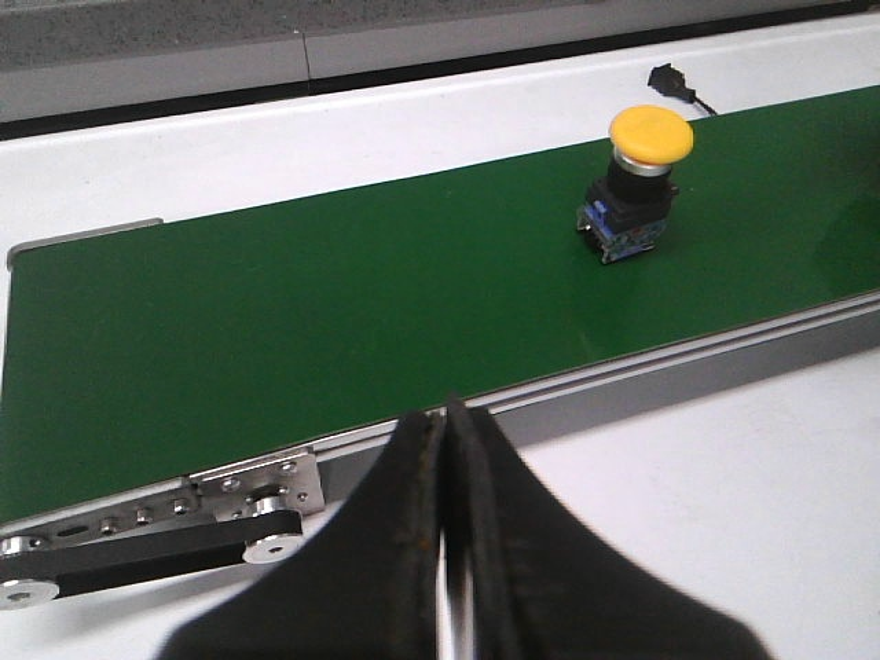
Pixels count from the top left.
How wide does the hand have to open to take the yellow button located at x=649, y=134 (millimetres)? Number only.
35
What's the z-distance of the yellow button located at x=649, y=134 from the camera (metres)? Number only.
0.299
